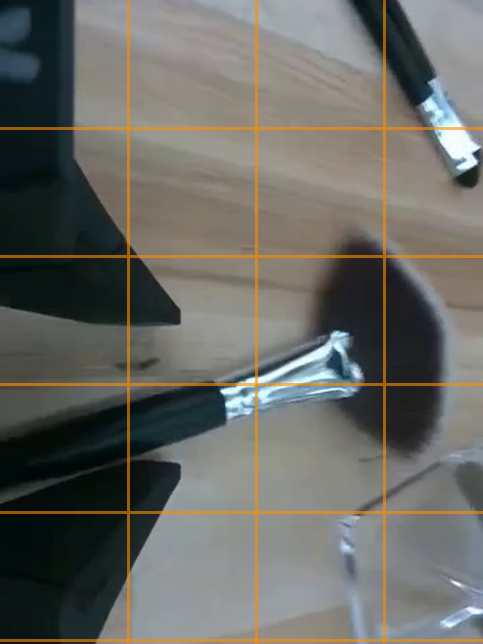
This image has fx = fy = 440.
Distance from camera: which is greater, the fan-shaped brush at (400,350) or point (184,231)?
The fan-shaped brush at (400,350).
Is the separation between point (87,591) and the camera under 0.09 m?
Yes
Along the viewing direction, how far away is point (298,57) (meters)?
0.145 m, roughly.
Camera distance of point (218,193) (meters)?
I'd estimate 0.128 m.
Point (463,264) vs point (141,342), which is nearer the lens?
Point (141,342) is nearer.
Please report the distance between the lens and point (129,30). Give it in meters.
0.121 m or so.
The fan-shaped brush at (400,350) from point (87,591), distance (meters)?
approx 0.124 m
